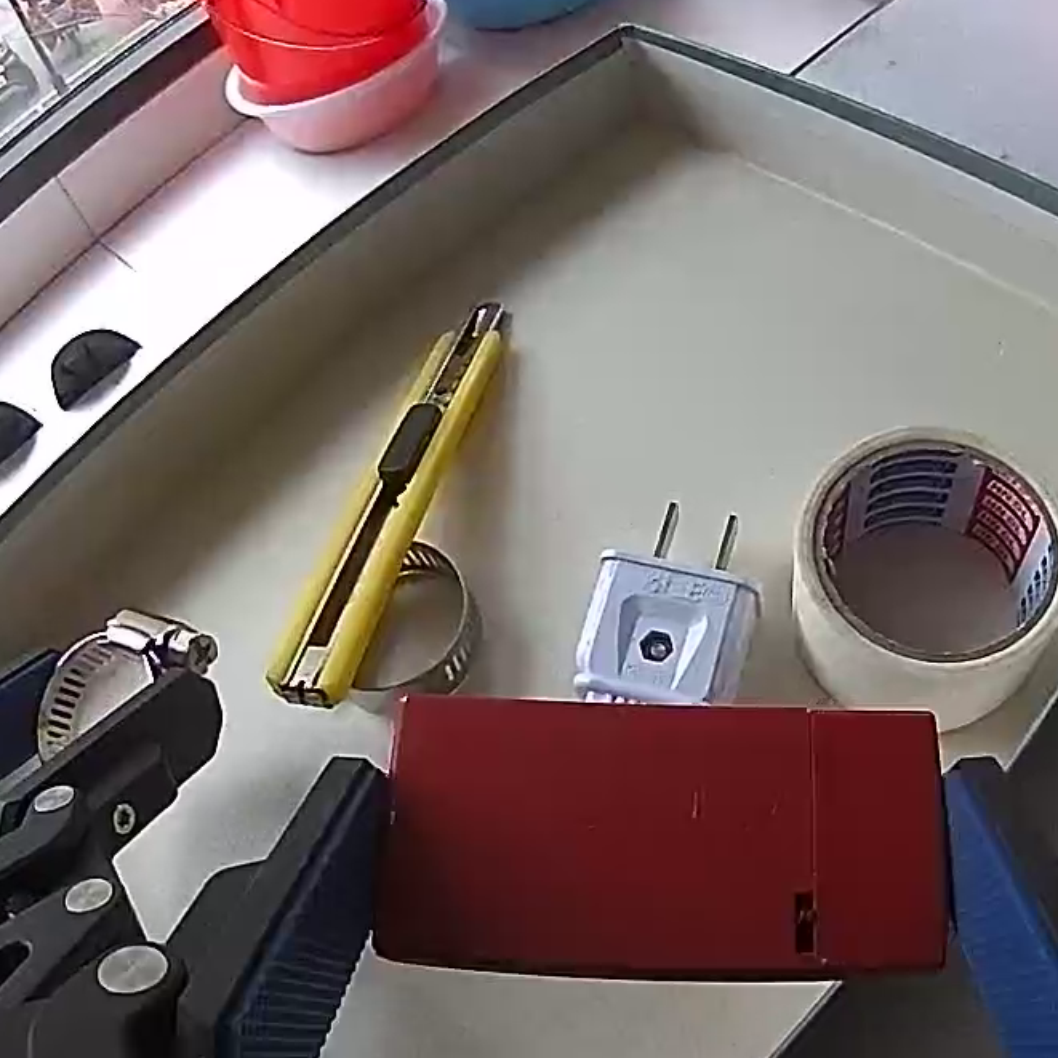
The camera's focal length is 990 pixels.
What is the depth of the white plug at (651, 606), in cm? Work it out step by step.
True size ≈ 3.0 cm
Edges: (595, 593), (752, 630)
Apparent size = √((752 − 595)² + (630 − 593)²) = 161 px
Distance from the camera = focal length × true size / apparent size = 990 × 3.0 / 161 = 18.4 cm
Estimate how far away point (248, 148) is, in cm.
127.0
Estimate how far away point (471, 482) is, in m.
0.226
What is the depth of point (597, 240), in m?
0.265
